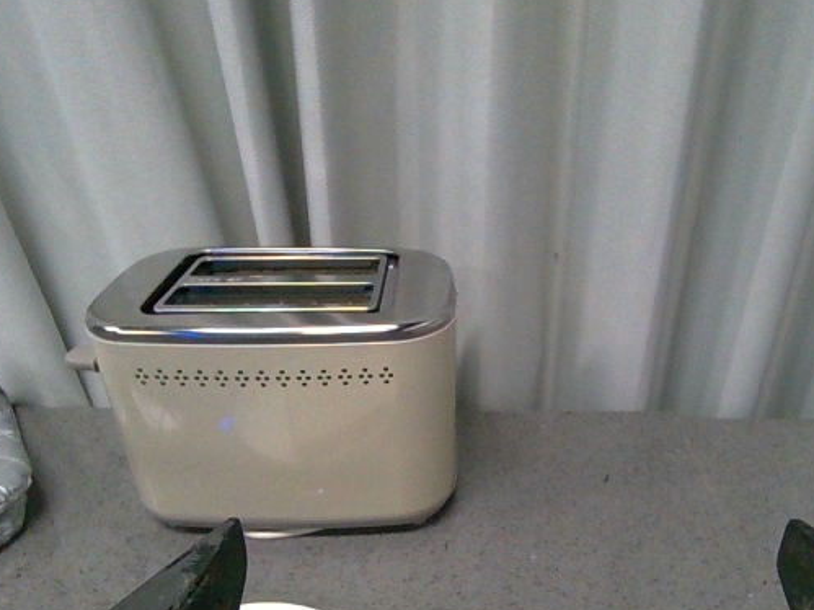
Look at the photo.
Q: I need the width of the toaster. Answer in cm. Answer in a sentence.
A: The toaster is roughly 23.4 cm across.
